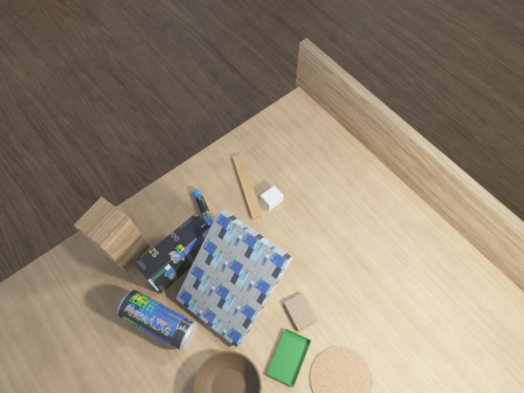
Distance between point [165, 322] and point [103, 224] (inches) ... 7.6
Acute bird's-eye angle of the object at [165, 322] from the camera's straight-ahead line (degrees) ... 63
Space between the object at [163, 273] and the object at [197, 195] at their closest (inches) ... 0.2
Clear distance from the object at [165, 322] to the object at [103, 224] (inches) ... 1.9
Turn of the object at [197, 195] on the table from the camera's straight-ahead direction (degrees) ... 23
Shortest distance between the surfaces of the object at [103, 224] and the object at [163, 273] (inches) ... 1.6
